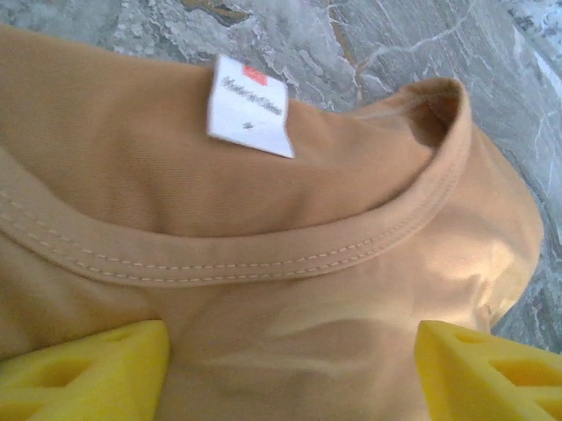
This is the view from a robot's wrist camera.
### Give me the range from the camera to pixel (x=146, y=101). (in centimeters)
8.3

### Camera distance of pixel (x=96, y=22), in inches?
4.0

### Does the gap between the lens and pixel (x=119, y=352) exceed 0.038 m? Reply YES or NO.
YES

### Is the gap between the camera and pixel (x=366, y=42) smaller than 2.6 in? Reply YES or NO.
NO

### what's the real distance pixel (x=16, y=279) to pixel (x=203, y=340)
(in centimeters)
4.6

